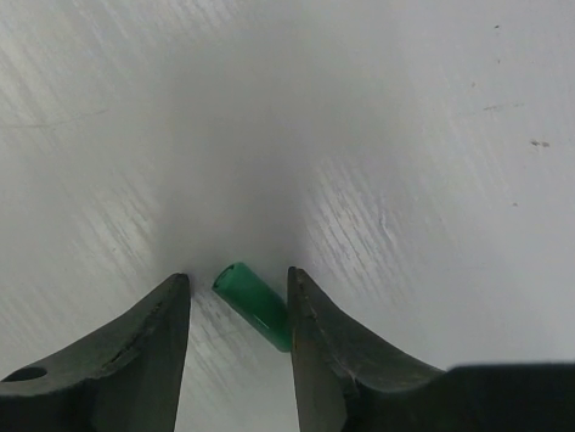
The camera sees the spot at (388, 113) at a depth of five inches.
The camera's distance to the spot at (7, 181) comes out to five inches.
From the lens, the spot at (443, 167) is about six inches away.
